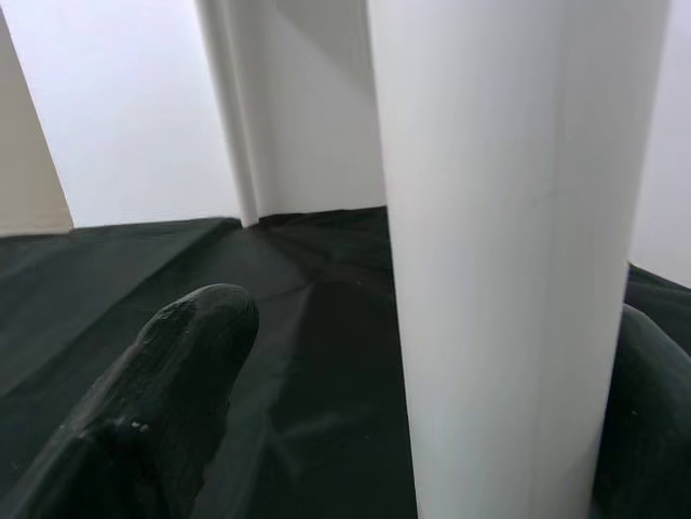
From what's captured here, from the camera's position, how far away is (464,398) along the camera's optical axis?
0.062m

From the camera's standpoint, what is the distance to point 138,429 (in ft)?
0.183

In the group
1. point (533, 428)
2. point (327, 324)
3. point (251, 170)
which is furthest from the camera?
point (251, 170)

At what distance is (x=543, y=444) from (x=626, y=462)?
0.044 ft

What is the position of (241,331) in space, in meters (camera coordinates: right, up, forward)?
(-0.020, -0.015, 0.083)

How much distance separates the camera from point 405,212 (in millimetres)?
61

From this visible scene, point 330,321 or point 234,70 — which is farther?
point 234,70

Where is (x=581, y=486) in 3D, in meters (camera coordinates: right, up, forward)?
(0.037, -0.036, 0.067)

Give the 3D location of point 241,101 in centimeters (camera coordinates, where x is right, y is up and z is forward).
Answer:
(-12.9, 19.1, 54.4)

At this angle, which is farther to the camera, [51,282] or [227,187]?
[227,187]

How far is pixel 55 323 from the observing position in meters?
0.348

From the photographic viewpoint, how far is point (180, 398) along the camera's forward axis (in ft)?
0.206

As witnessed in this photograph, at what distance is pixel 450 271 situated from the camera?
0.188 ft

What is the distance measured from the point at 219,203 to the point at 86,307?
25.6cm

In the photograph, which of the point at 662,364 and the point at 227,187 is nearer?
the point at 662,364

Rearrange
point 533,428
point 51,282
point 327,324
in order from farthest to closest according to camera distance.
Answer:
point 51,282 > point 327,324 > point 533,428

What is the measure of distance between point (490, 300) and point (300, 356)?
0.243 metres

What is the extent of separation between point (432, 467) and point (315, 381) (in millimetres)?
194

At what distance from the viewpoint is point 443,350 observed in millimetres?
62

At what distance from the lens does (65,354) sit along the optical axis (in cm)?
30.1

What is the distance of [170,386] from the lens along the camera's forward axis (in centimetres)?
6.2
